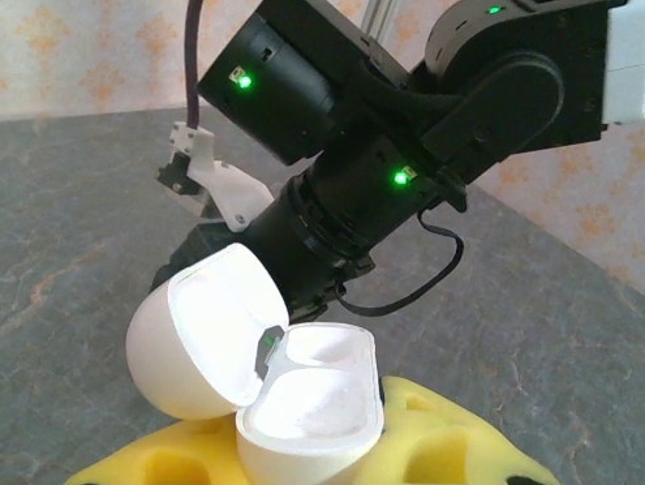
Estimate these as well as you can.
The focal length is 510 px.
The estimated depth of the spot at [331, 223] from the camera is 0.26 metres.
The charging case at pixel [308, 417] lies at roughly 0.07 metres from the camera.
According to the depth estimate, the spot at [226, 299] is 0.08 metres from the camera.
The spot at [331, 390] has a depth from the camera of 0.08 metres.
